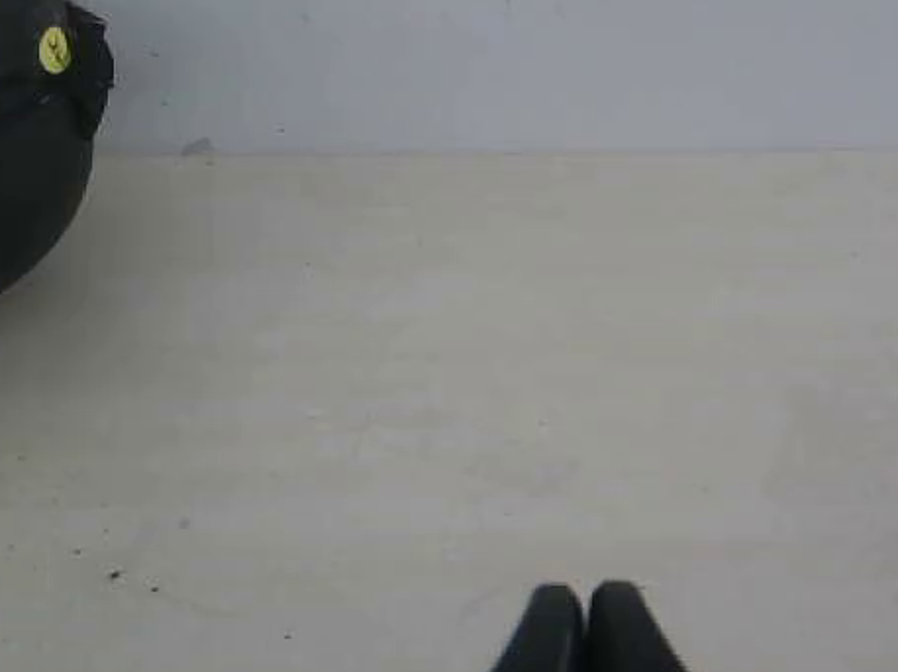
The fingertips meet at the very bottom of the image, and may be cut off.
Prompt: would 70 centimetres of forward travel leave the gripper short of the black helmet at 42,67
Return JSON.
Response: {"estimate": false}

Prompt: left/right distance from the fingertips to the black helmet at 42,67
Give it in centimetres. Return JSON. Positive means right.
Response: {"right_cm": -23.2}

